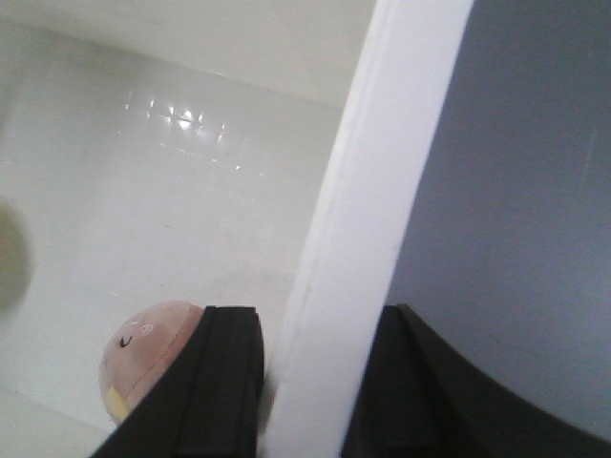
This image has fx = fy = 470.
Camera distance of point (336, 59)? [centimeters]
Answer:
25.7 cm.
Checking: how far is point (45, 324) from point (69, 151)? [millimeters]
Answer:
126 mm.
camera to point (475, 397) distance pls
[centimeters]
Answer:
7.8 cm.
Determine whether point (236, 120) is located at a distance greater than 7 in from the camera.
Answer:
Yes.
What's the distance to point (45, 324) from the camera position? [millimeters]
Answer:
340 mm.
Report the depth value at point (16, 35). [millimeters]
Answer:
384 mm.
